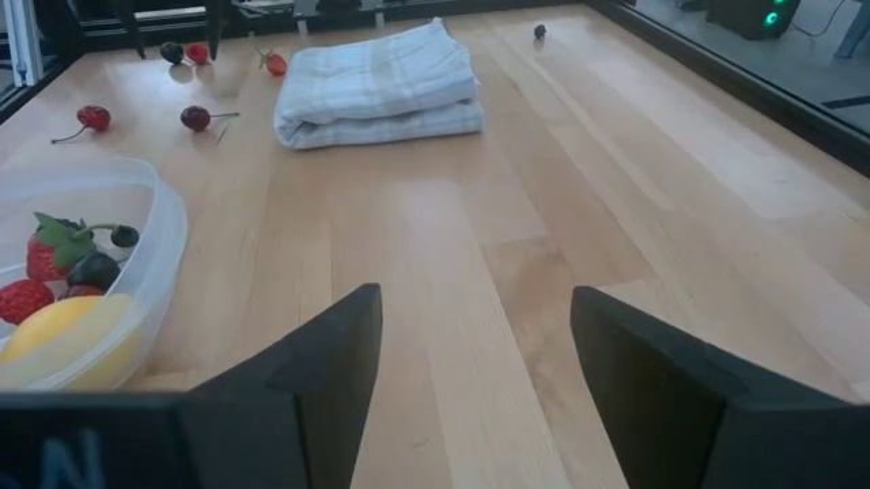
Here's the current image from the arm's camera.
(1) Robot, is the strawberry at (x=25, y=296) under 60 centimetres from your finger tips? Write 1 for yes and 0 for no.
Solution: 1
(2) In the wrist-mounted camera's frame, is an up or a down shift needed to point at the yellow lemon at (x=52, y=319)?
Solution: down
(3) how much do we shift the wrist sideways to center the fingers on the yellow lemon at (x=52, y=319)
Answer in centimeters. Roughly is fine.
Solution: left by 17 centimetres
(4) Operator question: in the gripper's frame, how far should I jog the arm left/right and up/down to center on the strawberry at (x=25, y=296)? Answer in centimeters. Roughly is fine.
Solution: left by 22 centimetres and down by 5 centimetres
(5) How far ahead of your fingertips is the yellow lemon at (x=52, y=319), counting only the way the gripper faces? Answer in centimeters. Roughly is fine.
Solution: 7 centimetres
